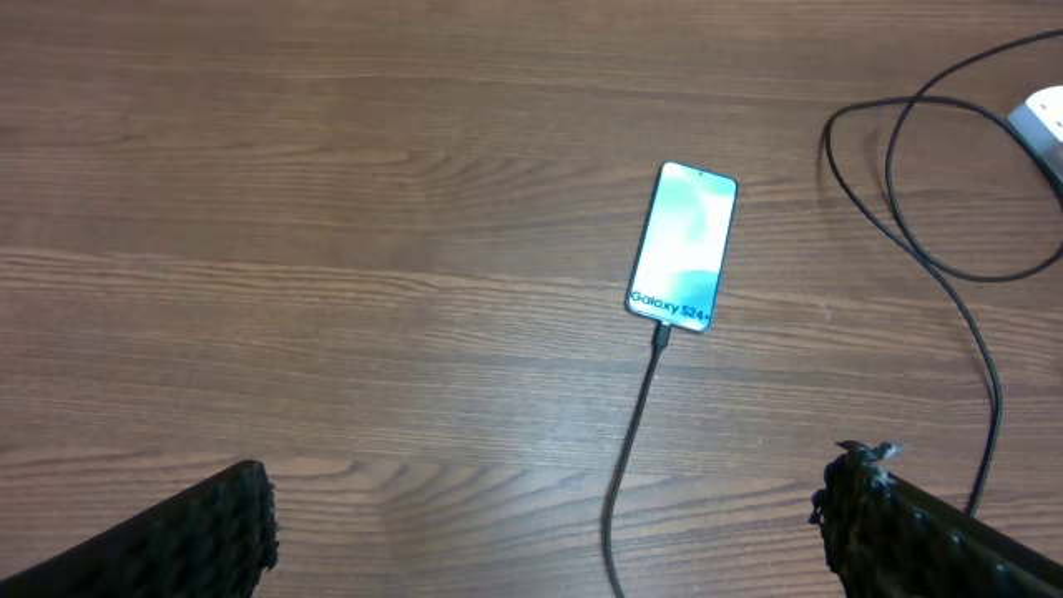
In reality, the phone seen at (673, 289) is 76 millimeters wide.
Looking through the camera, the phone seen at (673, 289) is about 476 millimeters away.
